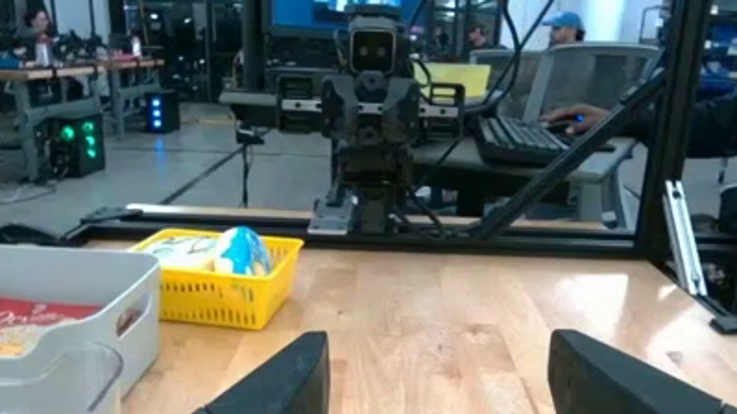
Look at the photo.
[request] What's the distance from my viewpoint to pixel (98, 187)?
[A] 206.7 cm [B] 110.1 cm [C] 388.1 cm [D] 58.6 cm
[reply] C
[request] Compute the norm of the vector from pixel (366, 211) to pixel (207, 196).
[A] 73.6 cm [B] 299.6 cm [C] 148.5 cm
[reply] B
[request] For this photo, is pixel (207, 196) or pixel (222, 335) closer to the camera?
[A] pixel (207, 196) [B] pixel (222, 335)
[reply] B
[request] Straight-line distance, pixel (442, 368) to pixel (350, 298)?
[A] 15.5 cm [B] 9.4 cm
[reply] A
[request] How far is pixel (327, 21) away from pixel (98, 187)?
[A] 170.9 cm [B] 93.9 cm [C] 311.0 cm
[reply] C
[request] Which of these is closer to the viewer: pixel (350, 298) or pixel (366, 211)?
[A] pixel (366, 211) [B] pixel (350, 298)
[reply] B
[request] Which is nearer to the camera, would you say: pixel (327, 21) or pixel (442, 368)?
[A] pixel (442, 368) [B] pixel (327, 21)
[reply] A
